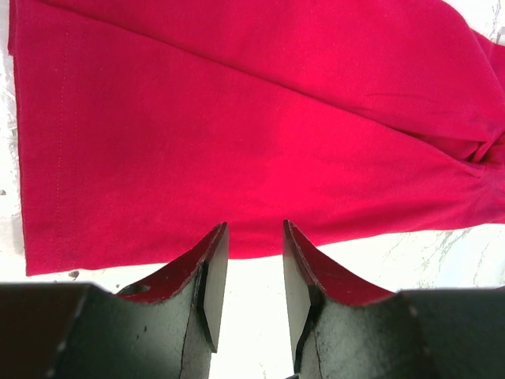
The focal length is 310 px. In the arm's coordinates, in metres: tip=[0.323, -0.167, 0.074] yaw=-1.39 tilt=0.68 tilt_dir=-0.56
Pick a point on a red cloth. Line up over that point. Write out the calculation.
Red cloth: pixel (348, 118)
Where the gripper would land: (206, 186)
Error right in the image ≈ 0.111 m
Error up in the image ≈ 0.035 m
Image right, in the arm's axes = (cos(yaw), sin(yaw)) = (cos(-1.39), sin(-1.39)) = (0.180, -0.984)
Image up, in the arm's axes = (-sin(yaw), cos(yaw)) = (0.984, 0.180)
Move = error right × image right + error up × image up = 0.111 × (0.180, -0.984) + 0.035 × (0.984, 0.180) = (0.054, -0.103) m
New position = tip + move = (0.323, -0.167) + (0.054, -0.103) = (0.377, -0.270) m
Length of the move = √(0.054² + (-0.103)²) = 0.116 m
Already lined up (within 0.02 m)? 0.116 ≥ 0.02, so no
